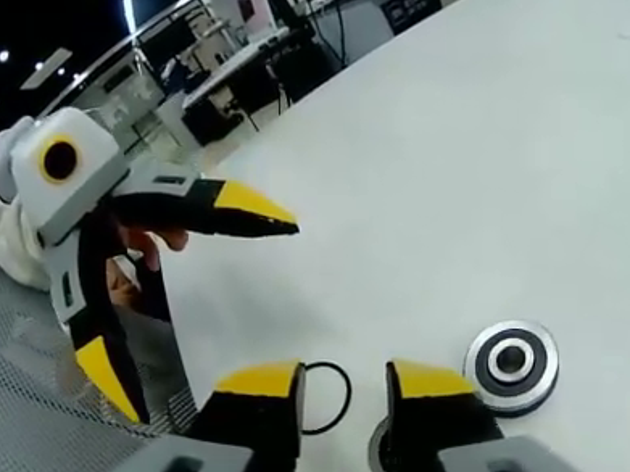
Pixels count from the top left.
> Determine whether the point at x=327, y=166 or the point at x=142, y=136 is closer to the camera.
the point at x=327, y=166
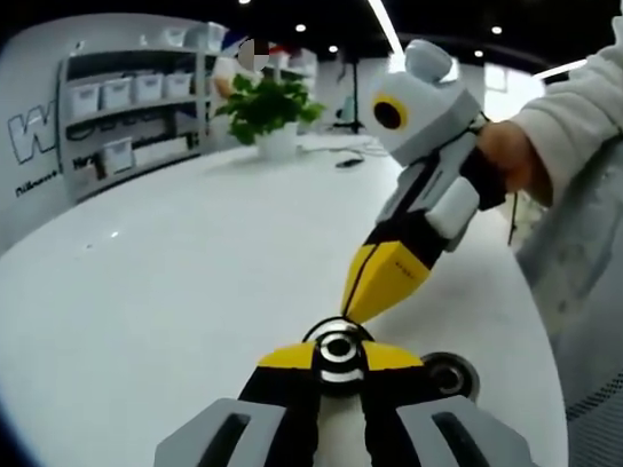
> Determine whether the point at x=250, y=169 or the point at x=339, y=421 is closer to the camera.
the point at x=339, y=421
